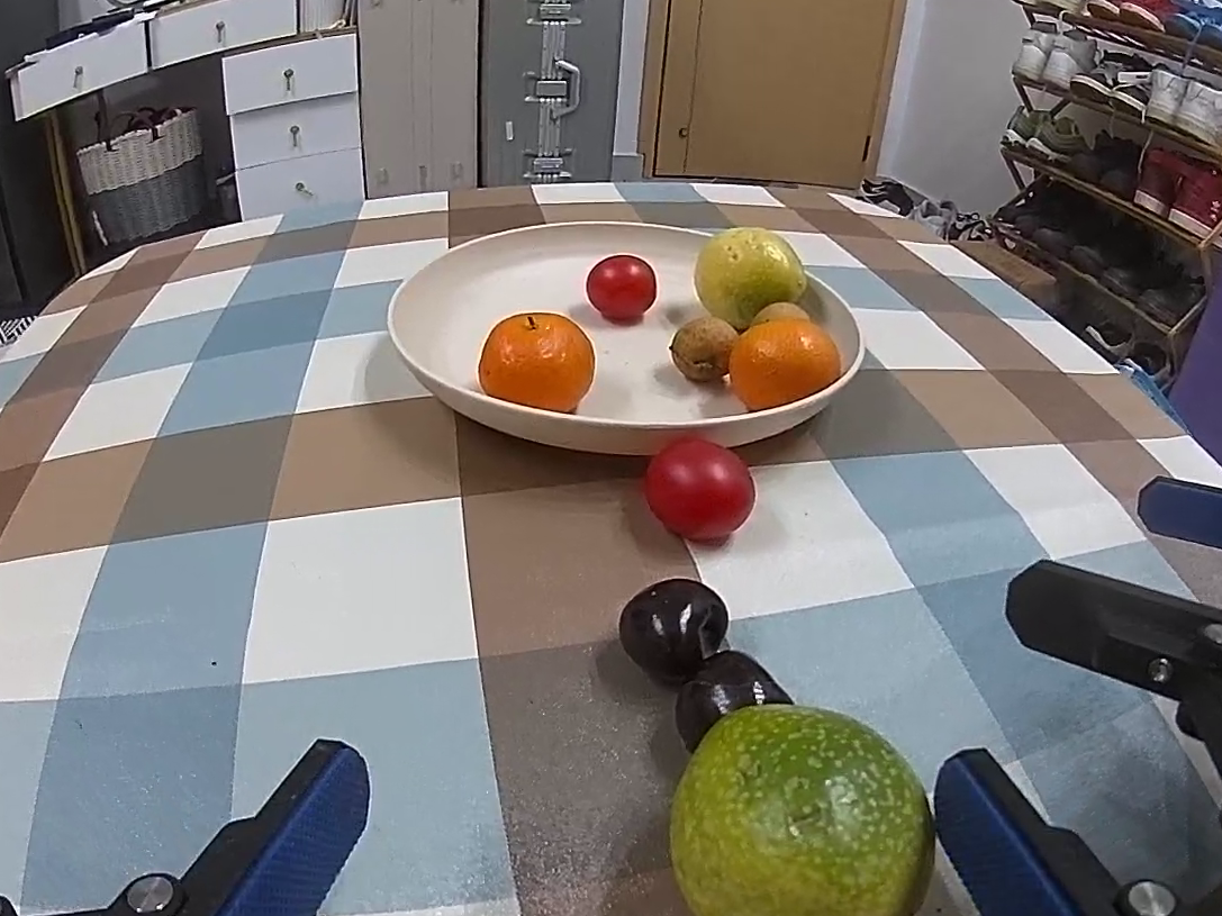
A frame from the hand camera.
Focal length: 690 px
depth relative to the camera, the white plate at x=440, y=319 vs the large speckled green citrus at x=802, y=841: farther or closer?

farther

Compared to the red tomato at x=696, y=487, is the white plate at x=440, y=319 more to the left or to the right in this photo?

left

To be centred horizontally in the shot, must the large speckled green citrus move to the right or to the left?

left

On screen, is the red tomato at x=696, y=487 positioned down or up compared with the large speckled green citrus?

up

